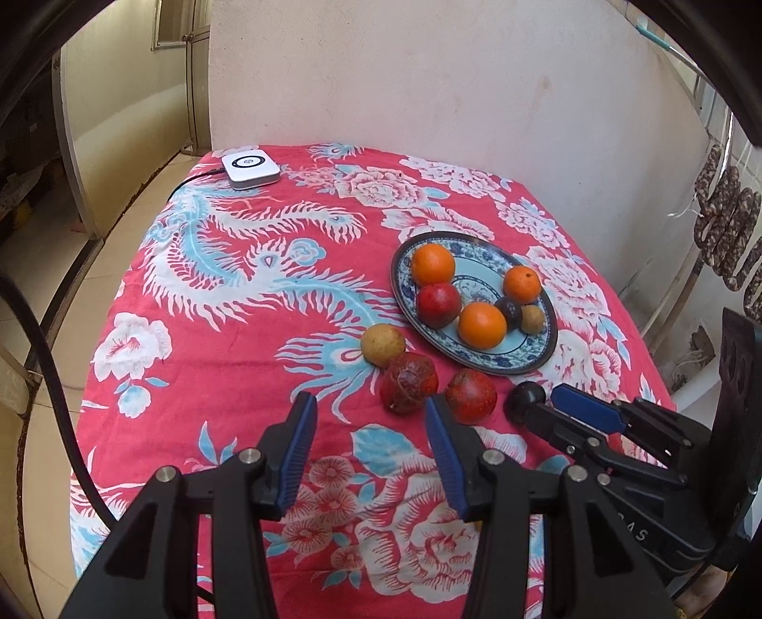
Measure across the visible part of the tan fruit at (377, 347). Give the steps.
True size: about 2.5 cm
Edges: (365, 358), (398, 329)
Size in pixels = sqrt((398 - 365)^2 + (358 - 329)^2) = 44 px
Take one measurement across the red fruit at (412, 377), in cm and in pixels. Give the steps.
True size: about 3.5 cm
Edges: (384, 407), (430, 359)
Size in pixels = sqrt((430 - 384)^2 + (407 - 359)^2) = 66 px
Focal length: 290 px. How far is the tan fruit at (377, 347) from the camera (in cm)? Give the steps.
Distance = focal length * true size / size in pixels = 290 * 2.5 / 44 = 16.5 cm
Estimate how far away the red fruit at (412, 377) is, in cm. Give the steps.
Distance = focal length * true size / size in pixels = 290 * 3.5 / 66 = 15.4 cm
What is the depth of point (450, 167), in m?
0.418
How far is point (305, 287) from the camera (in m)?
0.208
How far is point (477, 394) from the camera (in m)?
0.146
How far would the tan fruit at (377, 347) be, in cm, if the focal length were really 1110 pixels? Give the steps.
Distance = focal length * true size / size in pixels = 1110 * 2.5 / 44 = 63.1 cm
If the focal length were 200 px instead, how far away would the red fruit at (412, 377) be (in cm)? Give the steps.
Distance = focal length * true size / size in pixels = 200 * 3.5 / 66 = 10.6 cm
